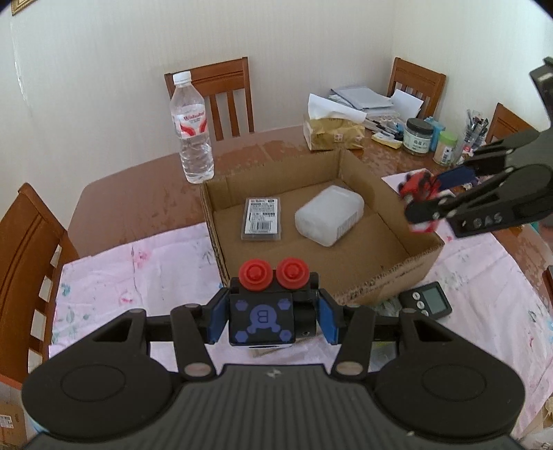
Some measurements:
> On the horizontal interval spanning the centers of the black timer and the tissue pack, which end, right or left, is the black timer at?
right
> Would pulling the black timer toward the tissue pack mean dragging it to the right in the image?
no
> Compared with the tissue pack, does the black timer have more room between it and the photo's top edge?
yes
